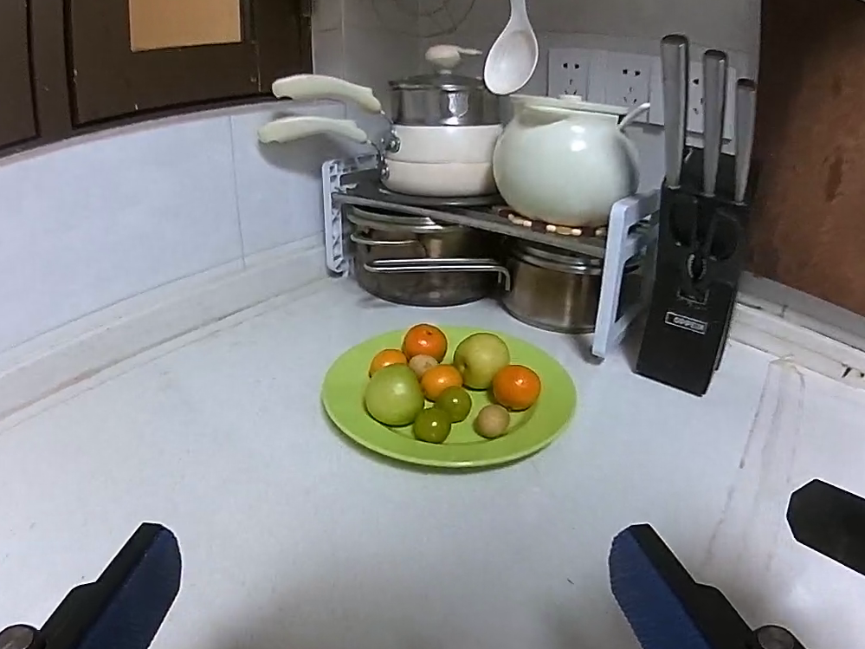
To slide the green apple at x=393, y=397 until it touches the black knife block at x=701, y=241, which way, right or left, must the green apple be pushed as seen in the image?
right

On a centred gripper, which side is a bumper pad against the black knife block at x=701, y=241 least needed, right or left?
left

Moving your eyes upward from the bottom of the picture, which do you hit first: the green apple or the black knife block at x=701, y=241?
the green apple

